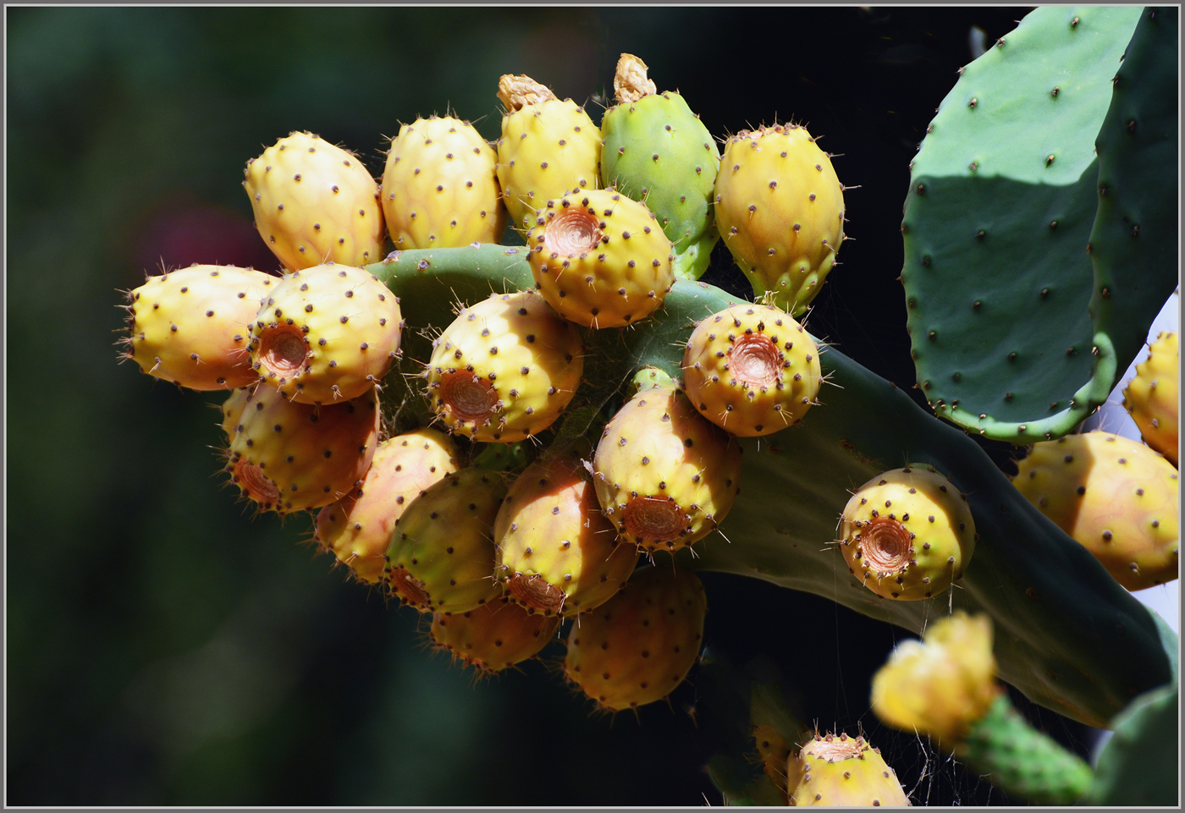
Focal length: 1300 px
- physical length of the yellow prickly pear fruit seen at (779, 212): 3 in
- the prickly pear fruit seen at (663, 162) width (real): 2 in
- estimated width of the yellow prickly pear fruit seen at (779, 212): 2 in
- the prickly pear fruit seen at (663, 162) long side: 4 in
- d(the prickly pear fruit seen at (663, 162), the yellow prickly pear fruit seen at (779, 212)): 2 in
